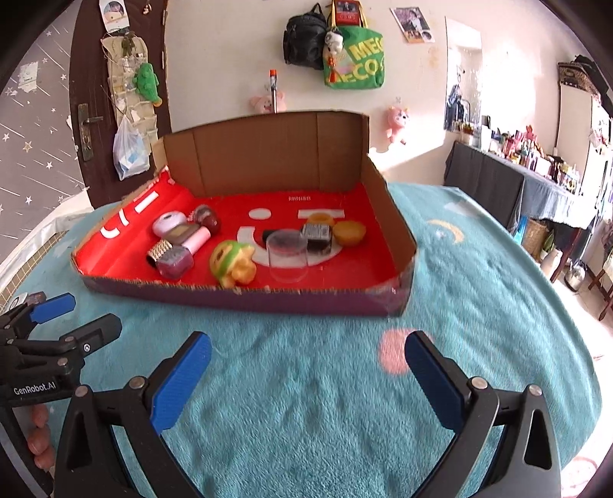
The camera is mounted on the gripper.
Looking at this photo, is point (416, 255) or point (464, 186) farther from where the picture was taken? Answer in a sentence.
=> Between point (416, 255) and point (464, 186), the one lying at greater depth is point (464, 186).
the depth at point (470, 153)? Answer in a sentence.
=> Point (470, 153) appears at a camera distance of 102.6 cm.
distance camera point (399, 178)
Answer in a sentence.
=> The distance between the lens and point (399, 178) is 137.2 cm.
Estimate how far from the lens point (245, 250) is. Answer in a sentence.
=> The scene depth at point (245, 250) is 20.5 cm.
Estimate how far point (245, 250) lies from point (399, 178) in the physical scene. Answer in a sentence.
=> Taking depth into account, point (399, 178) and point (245, 250) are 144.9 cm apart.
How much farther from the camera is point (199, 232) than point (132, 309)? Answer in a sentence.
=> The camera's distance to point (199, 232) is greater than its distance to point (132, 309) by 6.9 cm.
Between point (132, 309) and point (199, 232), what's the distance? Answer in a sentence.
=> Measured point to point, point (132, 309) and point (199, 232) are 12.2 cm apart.
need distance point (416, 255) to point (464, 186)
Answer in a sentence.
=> From point (416, 255) to point (464, 186) it is 142.6 cm.
